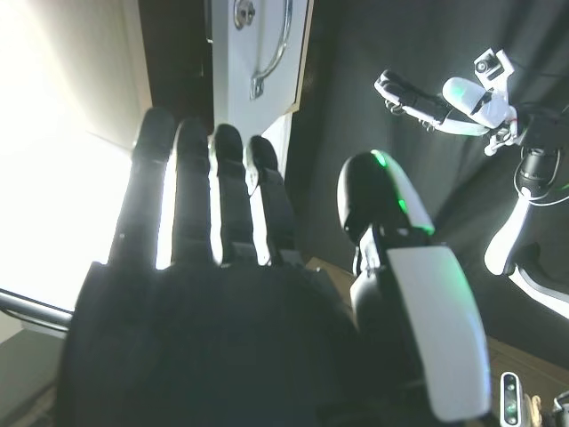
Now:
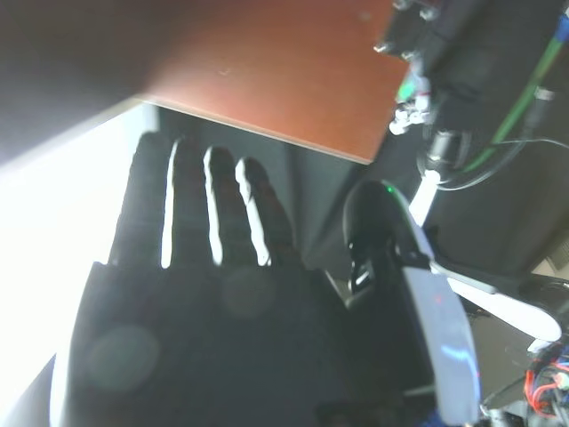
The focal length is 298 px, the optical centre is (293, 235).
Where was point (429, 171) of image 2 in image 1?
[523, 188]
